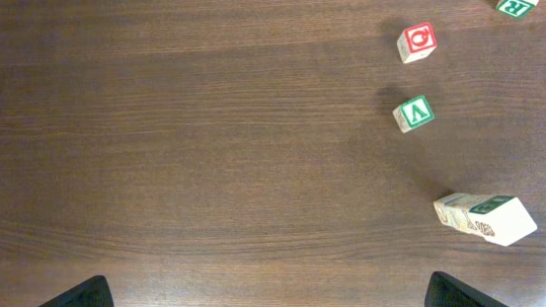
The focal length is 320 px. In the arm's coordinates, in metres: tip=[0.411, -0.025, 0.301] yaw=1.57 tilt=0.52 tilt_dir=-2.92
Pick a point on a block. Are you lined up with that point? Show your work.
Block: at (419, 39)
Spot straight below the gripper: (300, 217)
Offset right in the picture ≈ 0.133 m
Offset up in the picture ≈ 0.206 m
Picture right, in the arm's axes = (cos(yaw), sin(yaw)) = (cos(1.57), sin(1.57)) = (0.001, 1.000)
Picture up, in the arm's axes = (-sin(yaw), cos(yaw)) = (-1.000, 0.001)
Move = offset right × picture right + offset up × picture up = 0.133 × (0.001, 1.000) + 0.206 × (-1.000, 0.001) = (-0.206, 0.133) m
New position = tip + move = (0.411, -0.025) + (-0.206, 0.133) = (0.205, 0.108) m
Length of the move = √((-0.206)² + 0.133²) = 0.245 m
Lined up (within 0.02 m)? 0.245 ≥ 0.02, so no
